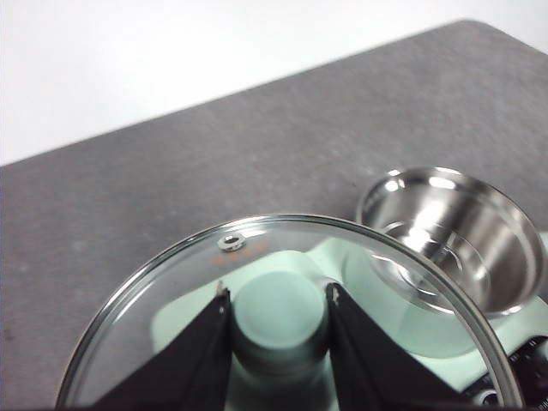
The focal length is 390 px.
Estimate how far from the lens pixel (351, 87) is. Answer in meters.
around 0.722 meters

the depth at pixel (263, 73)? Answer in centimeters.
around 71.3 centimeters

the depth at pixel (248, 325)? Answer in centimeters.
around 10.7 centimeters

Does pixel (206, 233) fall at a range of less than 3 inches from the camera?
no

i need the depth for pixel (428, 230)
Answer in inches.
around 15.5 inches

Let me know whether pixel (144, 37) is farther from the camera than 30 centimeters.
yes

